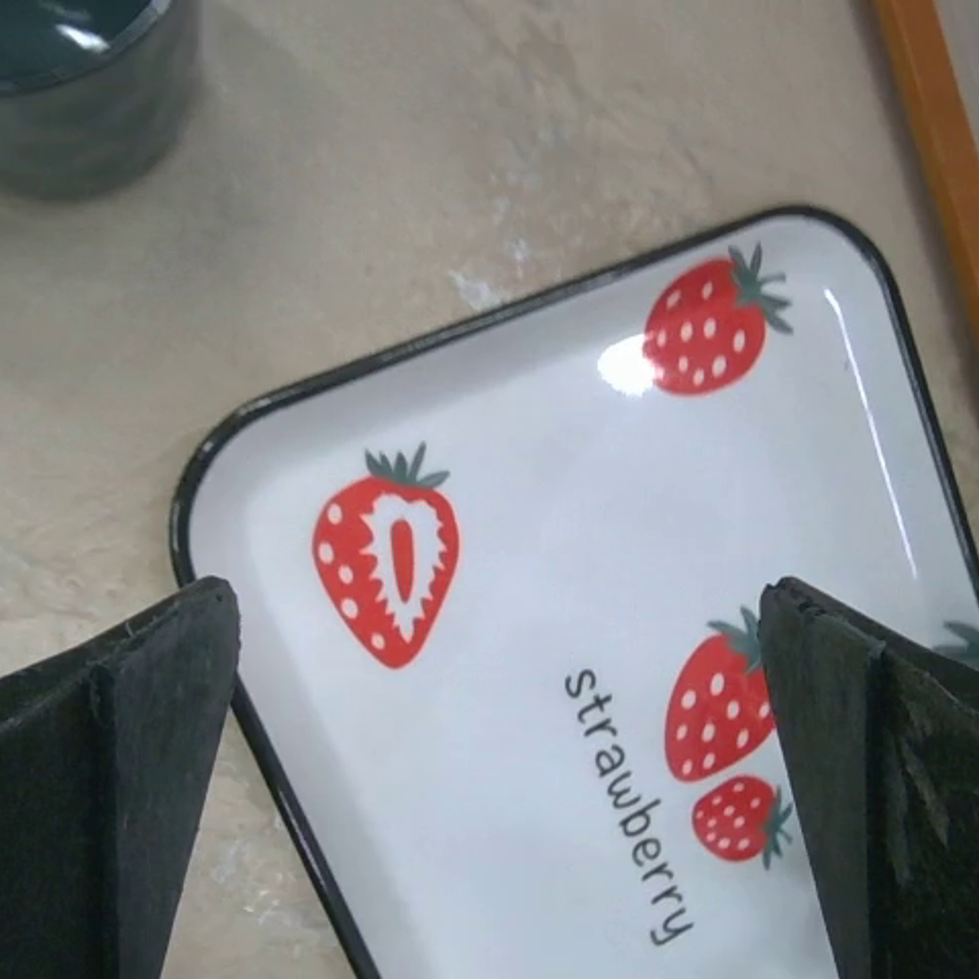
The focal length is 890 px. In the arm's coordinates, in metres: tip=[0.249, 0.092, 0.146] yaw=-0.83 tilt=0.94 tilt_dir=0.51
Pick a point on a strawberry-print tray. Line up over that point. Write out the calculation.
Strawberry-print tray: pixel (500, 519)
Where the gripper would land: (376, 555)
Error right in the picture ≈ 0.041 m
Error up in the picture ≈ 0.012 m
Picture right, in the arm's axes = (cos(yaw), sin(yaw)) = (cos(-0.83), sin(-0.83)) = (0.675, -0.738)
Picture up, in the arm's axes = (-sin(yaw), cos(yaw)) = (0.738, 0.675)
Move = error right · picture right + error up · picture up = 0.041 · (0.675, -0.738) + 0.012 · (0.738, 0.675) = (0.037, -0.022) m
Goal = tip + move = (0.249, 0.092) + (0.037, -0.022) = (0.286, 0.070) m
Distance to move = √(0.037² + (-0.022)²) = 0.043 m
Already lined up (within 0.02 m)? 0.043 ≥ 0.02, so no
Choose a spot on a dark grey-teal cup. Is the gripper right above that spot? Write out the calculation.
Dark grey-teal cup: pixel (37, 90)
Where the gripper would land: (376, 555)
Error right in the picture ≈ -0.081 m
Error up in the picture ≈ 0.097 m
Picture right, in the arm's axes = (cos(yaw), sin(yaw)) = (cos(-0.83), sin(-0.83)) = (0.675, -0.738)
Picture up, in the arm's axes = (-sin(yaw), cos(yaw)) = (0.738, 0.675)
Move = error right · picture right + error up · picture up = -0.081 · (0.675, -0.738) + 0.097 · (0.738, 0.675) = (0.017, 0.125) m
Goal = tip + move = (0.249, 0.092) + (0.017, 0.125) = (0.266, 0.217) m
Distance to move = √(0.017² + 0.125²) = 0.126 m
Lined up (within 0.02 m)? 0.126 ≥ 0.02, so no
